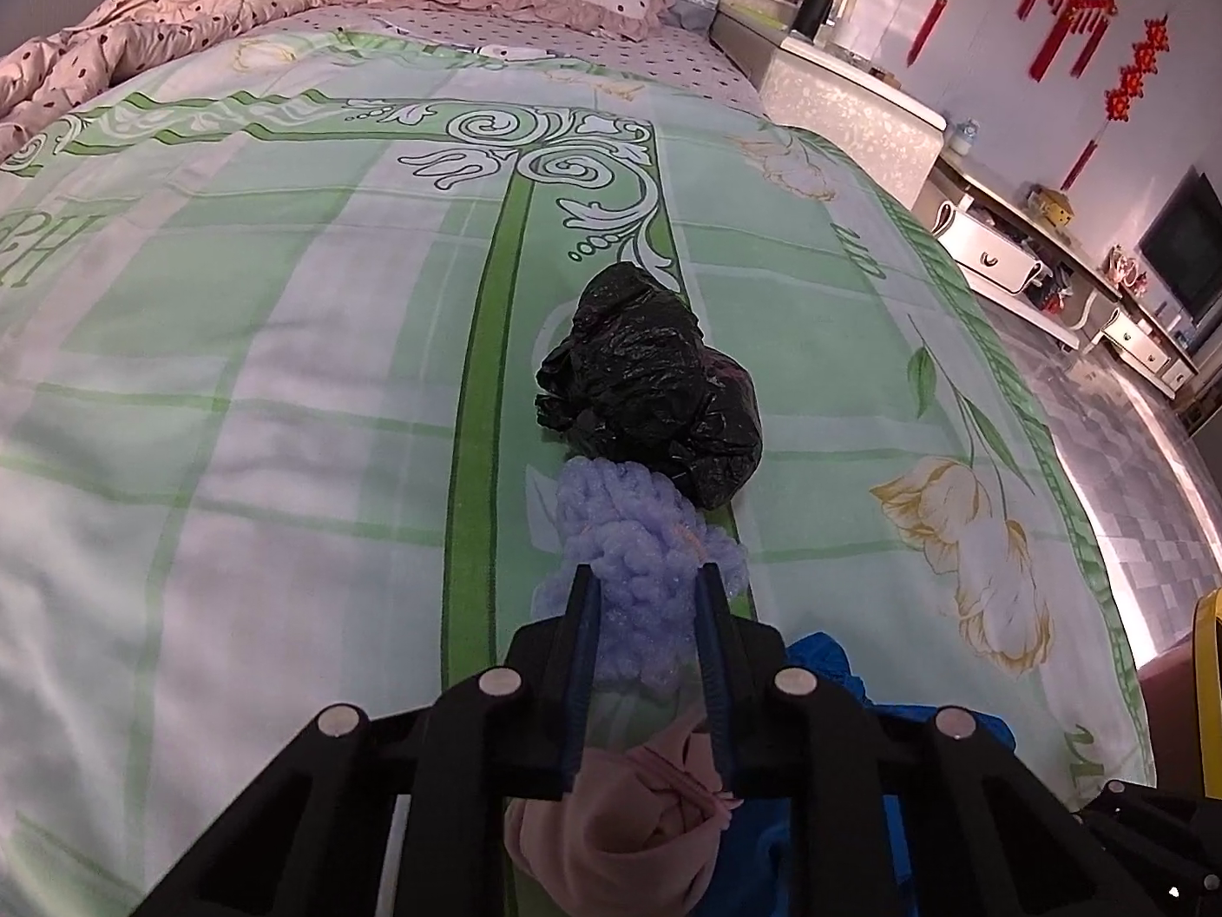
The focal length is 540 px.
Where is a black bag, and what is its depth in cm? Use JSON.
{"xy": [633, 385], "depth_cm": 15.3}
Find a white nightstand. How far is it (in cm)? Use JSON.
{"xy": [894, 137], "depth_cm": 94.7}
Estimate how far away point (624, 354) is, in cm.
15.5
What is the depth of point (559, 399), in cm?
17.6
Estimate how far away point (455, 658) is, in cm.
13.5
